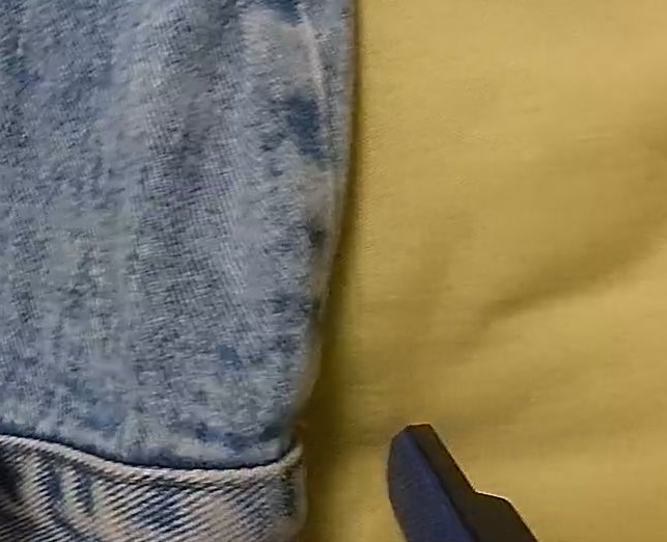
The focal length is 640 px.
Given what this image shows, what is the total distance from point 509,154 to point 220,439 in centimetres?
6.9

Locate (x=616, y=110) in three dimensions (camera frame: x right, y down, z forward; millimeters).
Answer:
(54, -29, 110)

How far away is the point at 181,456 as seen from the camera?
0.086 meters

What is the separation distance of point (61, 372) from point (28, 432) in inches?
0.50

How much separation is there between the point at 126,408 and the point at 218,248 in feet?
0.094

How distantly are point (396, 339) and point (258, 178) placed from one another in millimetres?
36

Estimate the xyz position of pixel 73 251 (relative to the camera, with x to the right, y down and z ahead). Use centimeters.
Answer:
(-4.7, -0.3, 11.1)

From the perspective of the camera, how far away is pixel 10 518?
0.327 feet

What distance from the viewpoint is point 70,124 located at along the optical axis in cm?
11.8

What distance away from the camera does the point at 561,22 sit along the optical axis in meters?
0.115

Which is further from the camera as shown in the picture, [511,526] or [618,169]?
[618,169]

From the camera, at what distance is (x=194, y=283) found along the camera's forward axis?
98 millimetres

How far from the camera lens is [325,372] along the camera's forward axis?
0.111 metres

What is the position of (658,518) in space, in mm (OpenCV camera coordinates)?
(61, 43, 99)

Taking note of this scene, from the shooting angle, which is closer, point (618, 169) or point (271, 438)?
point (271, 438)

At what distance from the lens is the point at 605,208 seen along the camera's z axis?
4.26 inches

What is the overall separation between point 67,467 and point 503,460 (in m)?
0.073

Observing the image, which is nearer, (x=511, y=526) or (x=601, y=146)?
(x=511, y=526)

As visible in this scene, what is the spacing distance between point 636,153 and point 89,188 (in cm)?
10.2

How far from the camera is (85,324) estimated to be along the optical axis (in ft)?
0.344

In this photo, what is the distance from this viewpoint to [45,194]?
11.6 cm
